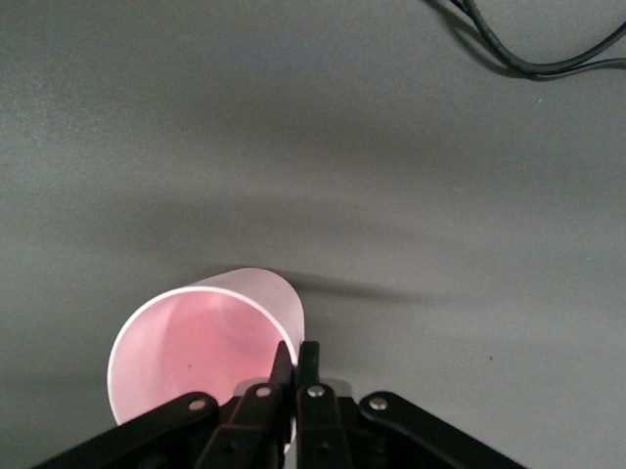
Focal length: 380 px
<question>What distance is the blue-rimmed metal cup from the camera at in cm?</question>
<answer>not in the image</answer>
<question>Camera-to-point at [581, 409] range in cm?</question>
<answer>23.8</answer>
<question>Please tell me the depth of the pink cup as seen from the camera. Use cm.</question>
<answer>18.9</answer>
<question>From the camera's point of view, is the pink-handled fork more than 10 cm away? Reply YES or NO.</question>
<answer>not in this picture</answer>
